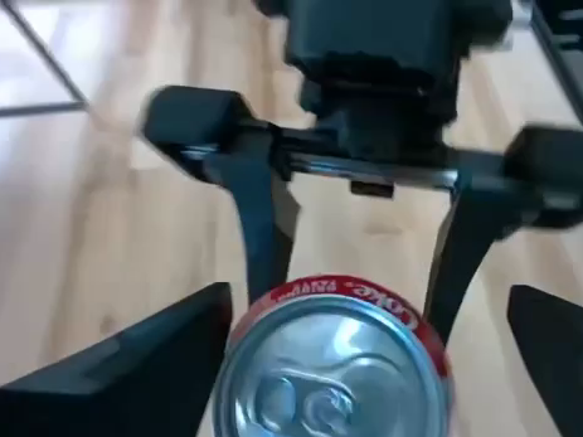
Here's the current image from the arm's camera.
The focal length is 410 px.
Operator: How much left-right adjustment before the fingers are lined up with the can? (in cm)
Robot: left by 1.0 cm
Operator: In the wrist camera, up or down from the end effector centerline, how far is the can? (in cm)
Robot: down by 1.2 cm
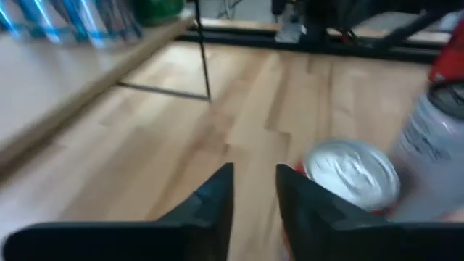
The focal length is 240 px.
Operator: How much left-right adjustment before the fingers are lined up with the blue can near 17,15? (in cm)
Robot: left by 24.1 cm
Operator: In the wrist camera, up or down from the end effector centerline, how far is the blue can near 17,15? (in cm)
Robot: up by 8.8 cm
